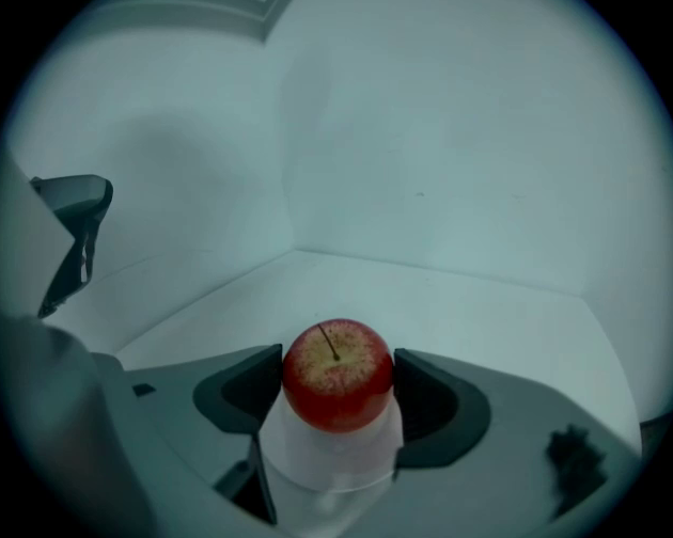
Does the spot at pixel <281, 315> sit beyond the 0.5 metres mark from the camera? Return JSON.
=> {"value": false}
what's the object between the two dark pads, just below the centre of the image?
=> It's a red apple.
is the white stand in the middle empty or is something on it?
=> something on it
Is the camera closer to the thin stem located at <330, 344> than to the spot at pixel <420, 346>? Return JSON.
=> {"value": true}
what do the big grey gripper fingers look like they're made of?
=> plastic
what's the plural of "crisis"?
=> crises
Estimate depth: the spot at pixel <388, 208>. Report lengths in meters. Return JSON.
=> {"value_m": 0.318}
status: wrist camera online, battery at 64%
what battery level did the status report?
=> The battery was reported at 64%.
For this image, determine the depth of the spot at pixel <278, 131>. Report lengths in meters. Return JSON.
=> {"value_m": 0.396}
